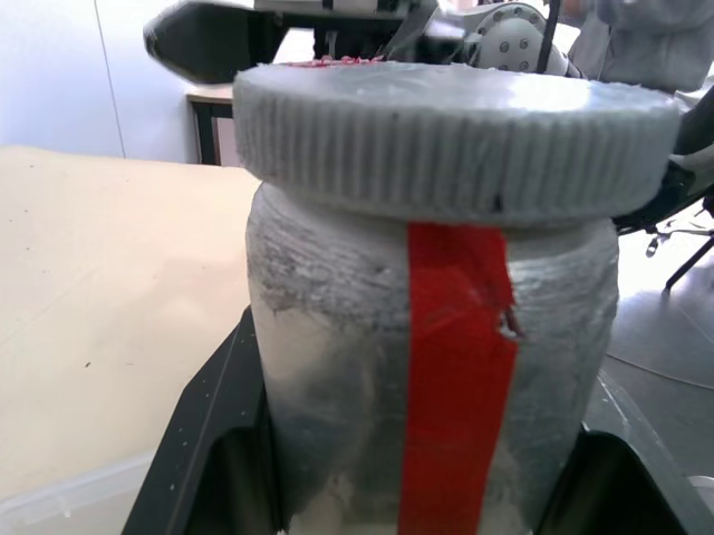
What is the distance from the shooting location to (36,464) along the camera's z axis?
0.764 feet

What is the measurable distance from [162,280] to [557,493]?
0.41 meters

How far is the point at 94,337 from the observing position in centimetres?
33.0

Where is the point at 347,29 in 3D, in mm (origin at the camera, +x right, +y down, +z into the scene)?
(-4, -94, 172)

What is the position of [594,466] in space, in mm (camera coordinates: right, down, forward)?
(33, 27, 60)

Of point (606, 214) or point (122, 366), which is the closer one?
point (606, 214)

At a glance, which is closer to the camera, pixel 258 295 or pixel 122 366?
pixel 258 295

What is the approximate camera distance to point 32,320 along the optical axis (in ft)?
1.14

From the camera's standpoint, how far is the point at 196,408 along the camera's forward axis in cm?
6.1

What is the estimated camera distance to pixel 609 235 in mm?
62

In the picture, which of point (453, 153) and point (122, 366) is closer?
point (453, 153)

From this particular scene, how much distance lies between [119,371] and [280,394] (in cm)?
28.8

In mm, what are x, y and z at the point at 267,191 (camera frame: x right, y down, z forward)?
(-13, -11, 62)

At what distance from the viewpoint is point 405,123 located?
0.05 meters

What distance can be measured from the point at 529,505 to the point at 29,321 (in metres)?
0.40

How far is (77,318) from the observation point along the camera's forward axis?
35.2 centimetres

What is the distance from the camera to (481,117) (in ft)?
0.16

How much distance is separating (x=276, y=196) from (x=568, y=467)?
0.184 ft

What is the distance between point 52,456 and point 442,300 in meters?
0.27

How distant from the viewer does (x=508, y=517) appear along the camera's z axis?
6.1 centimetres
